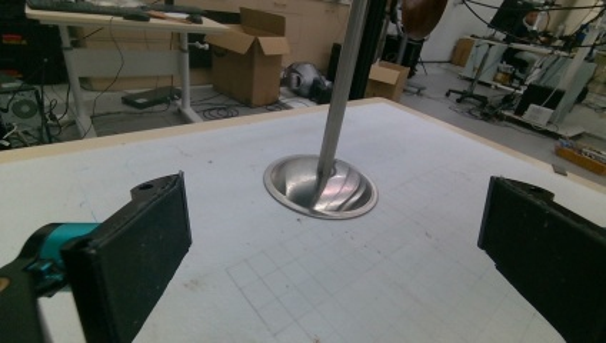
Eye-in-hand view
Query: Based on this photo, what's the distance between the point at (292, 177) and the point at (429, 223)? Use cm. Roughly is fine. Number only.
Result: 17
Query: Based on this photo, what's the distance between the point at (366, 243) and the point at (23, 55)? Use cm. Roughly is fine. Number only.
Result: 237
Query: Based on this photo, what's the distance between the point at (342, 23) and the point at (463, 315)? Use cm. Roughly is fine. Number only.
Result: 340
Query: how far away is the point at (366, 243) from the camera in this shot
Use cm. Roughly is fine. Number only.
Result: 31
